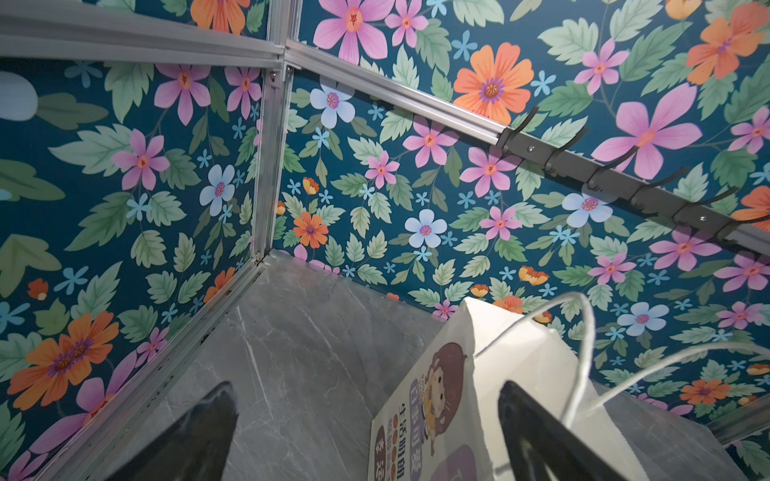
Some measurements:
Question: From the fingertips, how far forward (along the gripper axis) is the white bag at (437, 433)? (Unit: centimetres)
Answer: 7.6

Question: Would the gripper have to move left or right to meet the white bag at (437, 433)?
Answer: right

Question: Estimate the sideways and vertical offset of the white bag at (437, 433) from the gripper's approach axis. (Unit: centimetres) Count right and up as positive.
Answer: [6.0, -15.3]

